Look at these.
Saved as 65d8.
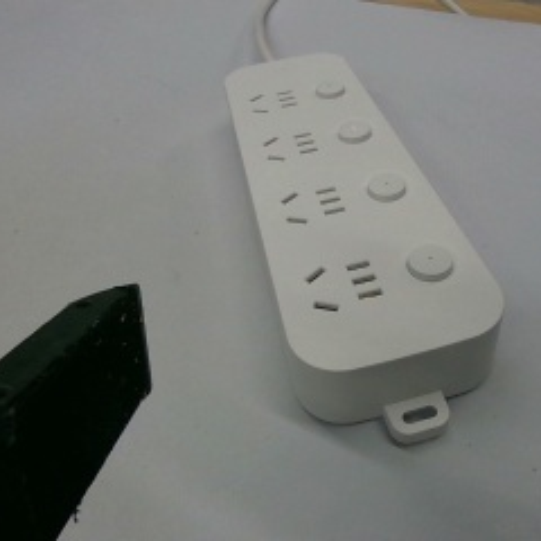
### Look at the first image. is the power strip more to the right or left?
right

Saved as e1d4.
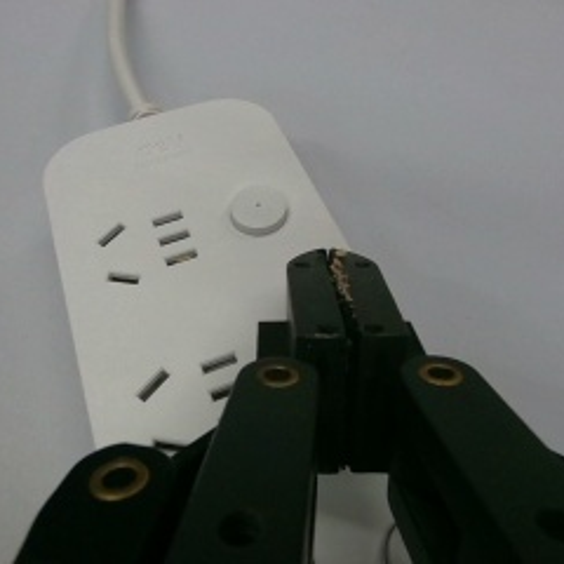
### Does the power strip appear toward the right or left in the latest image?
left

